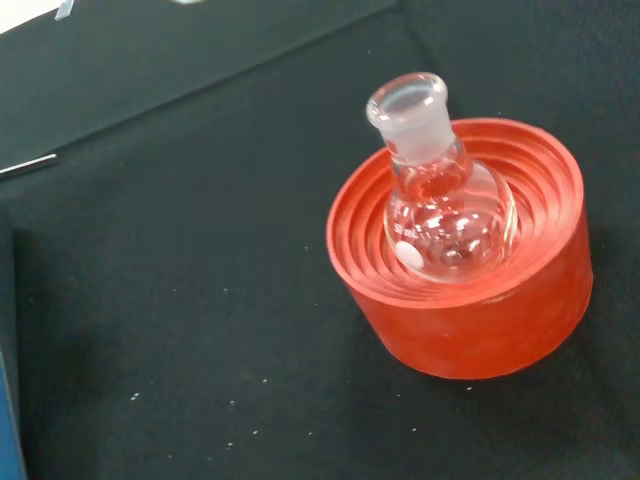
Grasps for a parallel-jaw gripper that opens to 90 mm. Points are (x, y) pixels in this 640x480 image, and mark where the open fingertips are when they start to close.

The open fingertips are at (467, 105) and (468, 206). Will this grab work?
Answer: Yes

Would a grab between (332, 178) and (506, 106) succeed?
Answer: Yes

